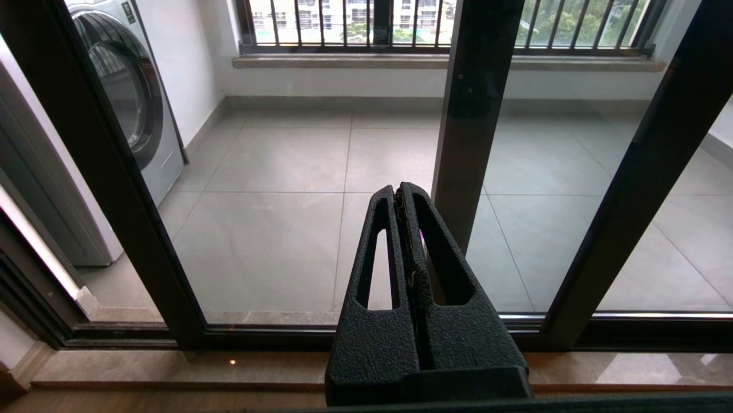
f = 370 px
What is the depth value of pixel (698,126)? Depth: 37.4 centimetres.
